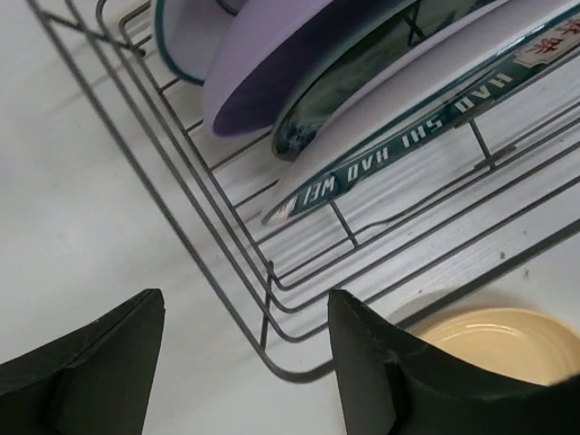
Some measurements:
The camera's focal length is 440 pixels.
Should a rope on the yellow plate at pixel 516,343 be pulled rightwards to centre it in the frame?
no
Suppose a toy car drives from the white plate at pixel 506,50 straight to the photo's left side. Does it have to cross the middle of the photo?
yes
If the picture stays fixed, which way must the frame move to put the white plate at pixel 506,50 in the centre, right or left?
right
